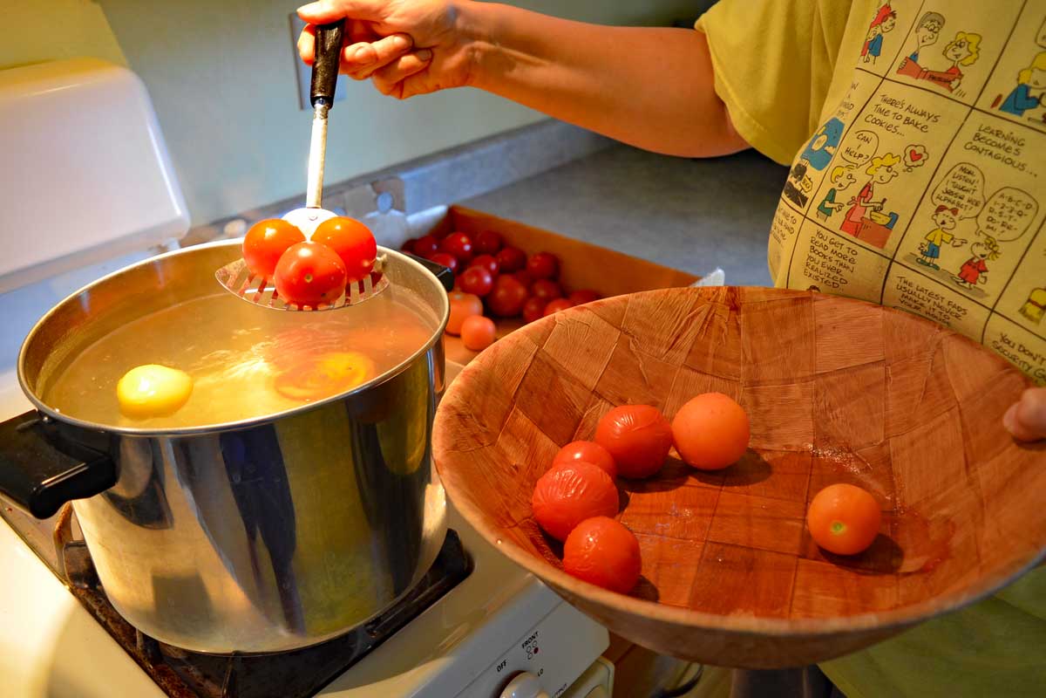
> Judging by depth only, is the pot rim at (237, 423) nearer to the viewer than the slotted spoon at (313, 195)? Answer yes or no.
yes
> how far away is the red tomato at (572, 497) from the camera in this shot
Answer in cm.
About 74.0 cm from the camera.
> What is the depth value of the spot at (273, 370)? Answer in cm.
About 84.6 cm from the camera.
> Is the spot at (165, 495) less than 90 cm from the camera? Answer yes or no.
yes
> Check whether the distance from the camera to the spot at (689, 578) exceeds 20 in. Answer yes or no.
yes
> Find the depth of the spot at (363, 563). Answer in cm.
Its depth is about 75.1 cm.
